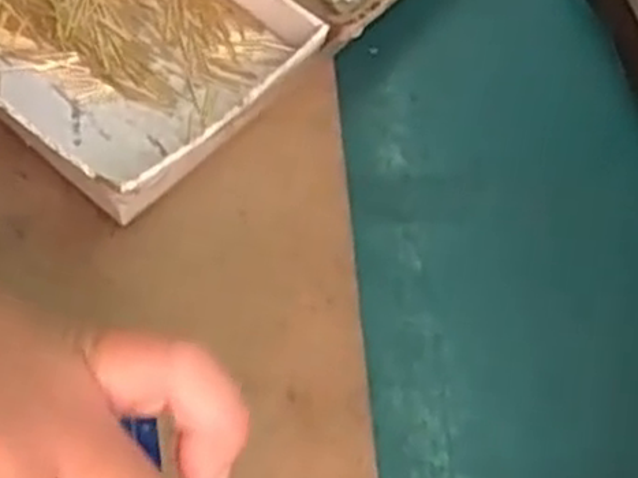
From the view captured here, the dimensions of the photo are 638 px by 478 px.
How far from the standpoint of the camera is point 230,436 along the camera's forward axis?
0.20 metres

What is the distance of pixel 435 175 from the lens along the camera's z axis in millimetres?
316

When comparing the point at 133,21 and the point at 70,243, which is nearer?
the point at 70,243

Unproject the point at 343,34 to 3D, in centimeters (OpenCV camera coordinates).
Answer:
(0.7, -6.4, 30.6)

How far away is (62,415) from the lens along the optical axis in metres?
0.18

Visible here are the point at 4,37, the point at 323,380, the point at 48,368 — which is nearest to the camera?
the point at 48,368

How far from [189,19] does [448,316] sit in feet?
0.43

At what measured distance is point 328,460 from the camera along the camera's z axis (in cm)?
26.9

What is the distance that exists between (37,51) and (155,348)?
156 millimetres

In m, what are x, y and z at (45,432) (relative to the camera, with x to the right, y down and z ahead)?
(-0.051, 0.037, 0.180)

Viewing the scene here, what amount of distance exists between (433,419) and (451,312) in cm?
3.4

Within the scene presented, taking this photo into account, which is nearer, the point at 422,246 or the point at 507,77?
the point at 422,246

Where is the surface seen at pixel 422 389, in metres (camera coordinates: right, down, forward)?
(0.029, 0.043, 0.284)

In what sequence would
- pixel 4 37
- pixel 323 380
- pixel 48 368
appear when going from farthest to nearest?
pixel 4 37
pixel 323 380
pixel 48 368

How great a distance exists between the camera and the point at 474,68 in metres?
0.34

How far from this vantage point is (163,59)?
31.5 cm

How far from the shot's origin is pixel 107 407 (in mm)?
193

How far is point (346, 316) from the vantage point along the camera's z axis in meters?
0.29

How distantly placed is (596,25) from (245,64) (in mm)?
126

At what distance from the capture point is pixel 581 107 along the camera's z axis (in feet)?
1.11

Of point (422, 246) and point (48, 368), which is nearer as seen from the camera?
point (48, 368)

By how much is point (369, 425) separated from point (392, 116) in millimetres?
105

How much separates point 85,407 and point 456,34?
0.21 meters
